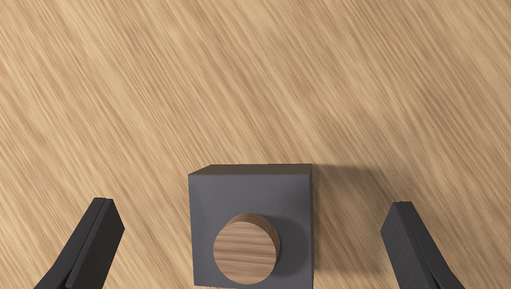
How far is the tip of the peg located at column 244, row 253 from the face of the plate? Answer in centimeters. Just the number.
1.4

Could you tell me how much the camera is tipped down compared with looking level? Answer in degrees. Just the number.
77

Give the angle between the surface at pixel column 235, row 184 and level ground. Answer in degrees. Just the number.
0

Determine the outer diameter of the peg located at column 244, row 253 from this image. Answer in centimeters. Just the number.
3.1

